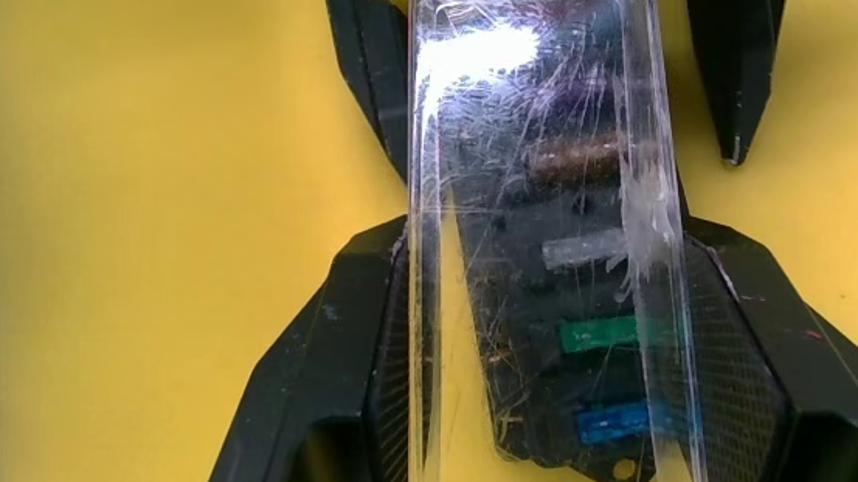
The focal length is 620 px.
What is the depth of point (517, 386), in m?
0.093
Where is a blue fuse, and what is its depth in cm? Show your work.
Position in the image: (619, 422)
Opposite edges: (579, 430), (647, 417)
Size in the image = sqrt((647 - 579)^2 + (430 - 417)^2) = 69 px
True size ≈ 1.0 cm
Distance from the camera = focal length * true size / size in the image = 620 * 1.0 / 69 = 9.0 cm
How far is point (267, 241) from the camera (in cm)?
14.7
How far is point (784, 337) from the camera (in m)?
0.065
